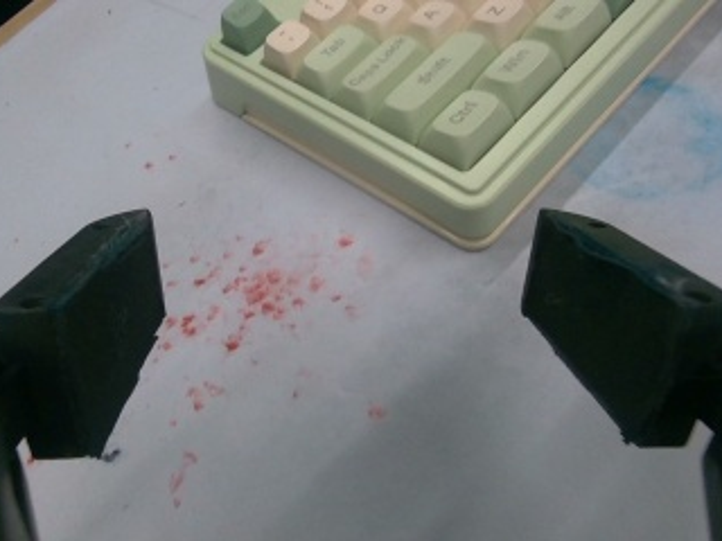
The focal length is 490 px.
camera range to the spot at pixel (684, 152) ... 15.1cm
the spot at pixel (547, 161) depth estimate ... 14.7cm
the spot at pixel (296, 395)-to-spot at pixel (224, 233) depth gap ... 4.0cm
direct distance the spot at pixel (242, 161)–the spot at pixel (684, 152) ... 15.2cm
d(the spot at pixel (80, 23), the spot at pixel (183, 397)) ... 29.3cm
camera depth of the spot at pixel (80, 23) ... 31.0cm
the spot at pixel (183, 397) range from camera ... 14.9cm
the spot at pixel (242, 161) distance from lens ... 19.9cm
